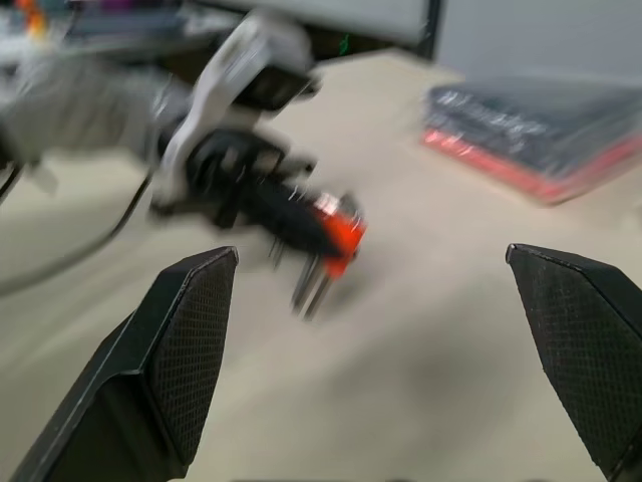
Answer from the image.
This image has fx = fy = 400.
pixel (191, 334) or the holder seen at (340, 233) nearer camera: pixel (191, 334)
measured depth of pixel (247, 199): 246 millimeters
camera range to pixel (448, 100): 450 millimeters
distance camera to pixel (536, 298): 90 millimeters
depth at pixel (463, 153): 460 millimeters
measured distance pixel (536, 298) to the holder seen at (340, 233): 146 millimeters
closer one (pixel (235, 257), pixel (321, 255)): pixel (235, 257)
